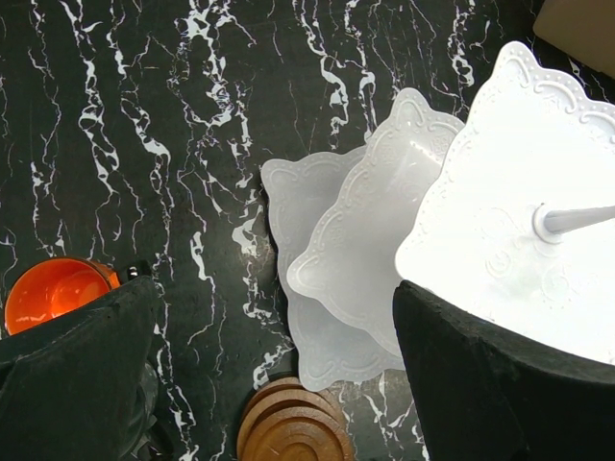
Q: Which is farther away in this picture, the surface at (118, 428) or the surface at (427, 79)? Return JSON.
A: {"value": "surface at (427, 79)"}
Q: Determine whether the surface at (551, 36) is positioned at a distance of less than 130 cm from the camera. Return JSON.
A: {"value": true}
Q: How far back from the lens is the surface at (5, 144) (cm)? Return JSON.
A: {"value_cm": 41.7}
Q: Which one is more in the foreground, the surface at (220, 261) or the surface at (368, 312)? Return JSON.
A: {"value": "surface at (368, 312)"}
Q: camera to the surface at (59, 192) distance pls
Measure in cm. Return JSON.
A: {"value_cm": 42.1}
